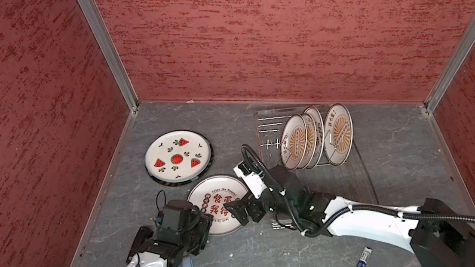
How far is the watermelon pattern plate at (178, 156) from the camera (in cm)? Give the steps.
Endpoints: (145, 156), (212, 156)
Actual span ≈ 22.1 cm
Span in the image = 212 − 145 = 67 px
Focal length ≈ 310 px
Depth = focal length × actual span ÷ span in the image = 310 × 22.1 ÷ 67 = 102.3 cm
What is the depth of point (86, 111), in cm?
96.1
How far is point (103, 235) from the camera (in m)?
0.895
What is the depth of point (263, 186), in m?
0.755
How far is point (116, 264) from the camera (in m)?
0.843
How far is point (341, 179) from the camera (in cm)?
102.1
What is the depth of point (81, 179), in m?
0.938
